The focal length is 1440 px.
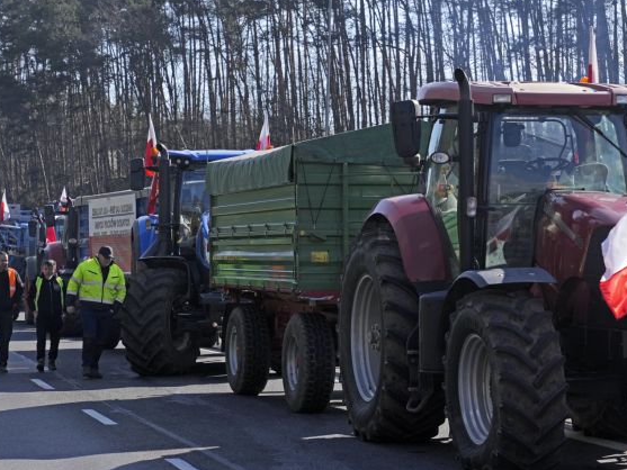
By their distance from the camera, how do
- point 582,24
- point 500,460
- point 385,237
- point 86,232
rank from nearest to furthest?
point 500,460
point 385,237
point 86,232
point 582,24

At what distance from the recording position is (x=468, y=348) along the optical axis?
397 inches

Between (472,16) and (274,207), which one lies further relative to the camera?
(472,16)

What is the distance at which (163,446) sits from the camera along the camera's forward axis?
11.9 meters

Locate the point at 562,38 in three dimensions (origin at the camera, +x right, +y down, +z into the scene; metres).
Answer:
(8.86, -6.99, 51.02)

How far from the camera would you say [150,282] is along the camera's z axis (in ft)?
61.8

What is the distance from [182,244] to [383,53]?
37.4 meters

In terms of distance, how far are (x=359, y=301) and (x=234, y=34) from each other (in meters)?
50.2

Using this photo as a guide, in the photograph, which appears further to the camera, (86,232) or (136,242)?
(86,232)

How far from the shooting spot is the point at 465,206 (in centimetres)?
1052

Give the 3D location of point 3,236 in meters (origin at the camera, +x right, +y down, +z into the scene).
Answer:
(-8.85, 0.05, 41.31)

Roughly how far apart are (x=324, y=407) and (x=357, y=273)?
2493mm

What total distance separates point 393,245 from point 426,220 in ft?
1.28

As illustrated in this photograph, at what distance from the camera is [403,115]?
33.5 feet

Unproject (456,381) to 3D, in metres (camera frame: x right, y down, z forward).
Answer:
(1.01, 1.04, 10.12)

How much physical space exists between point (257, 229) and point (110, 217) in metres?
11.1

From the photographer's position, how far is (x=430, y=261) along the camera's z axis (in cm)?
1115

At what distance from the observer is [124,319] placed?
61.8 ft

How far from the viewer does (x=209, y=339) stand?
19.2 m

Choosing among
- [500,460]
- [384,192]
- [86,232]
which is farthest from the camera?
[86,232]

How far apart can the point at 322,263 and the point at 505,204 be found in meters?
3.94

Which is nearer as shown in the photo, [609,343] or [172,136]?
[609,343]

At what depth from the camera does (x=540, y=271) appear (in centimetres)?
957
